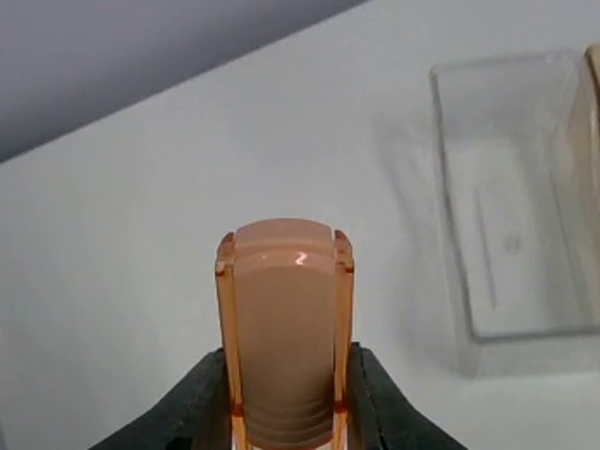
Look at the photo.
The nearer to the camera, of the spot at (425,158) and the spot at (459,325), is the spot at (459,325).
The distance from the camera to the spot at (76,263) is 41 cm.
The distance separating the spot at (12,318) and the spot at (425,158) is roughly 26 cm.
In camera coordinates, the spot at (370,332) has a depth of 36 cm.
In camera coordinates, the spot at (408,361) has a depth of 35 cm.
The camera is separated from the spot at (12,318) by 40 cm.
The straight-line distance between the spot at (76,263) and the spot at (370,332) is 18 cm.
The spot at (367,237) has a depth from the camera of 39 cm.
